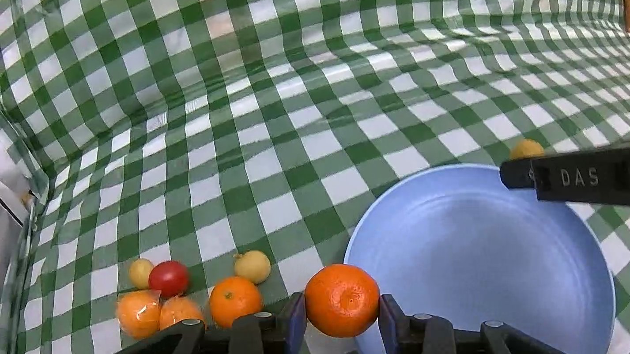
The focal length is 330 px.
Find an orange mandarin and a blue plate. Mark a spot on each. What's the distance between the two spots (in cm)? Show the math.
Orange mandarin: at (342, 300), depth ≈ 13.4 cm
Blue plate: at (486, 263), depth ≈ 22.8 cm
Offset in the image plane ≈ 10.7 cm
Depth offset = 22.8 - 13.4 = 9.4 cm
Distance = √(offset in the image plane² + depth offset²) = √(10.7² + 9.4²) = 14.2 cm
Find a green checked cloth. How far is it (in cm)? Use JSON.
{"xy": [309, 104], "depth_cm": 36.1}
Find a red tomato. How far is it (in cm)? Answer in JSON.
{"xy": [169, 278], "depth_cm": 22.4}
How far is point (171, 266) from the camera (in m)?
0.230
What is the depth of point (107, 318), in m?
0.223
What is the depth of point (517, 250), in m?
0.230
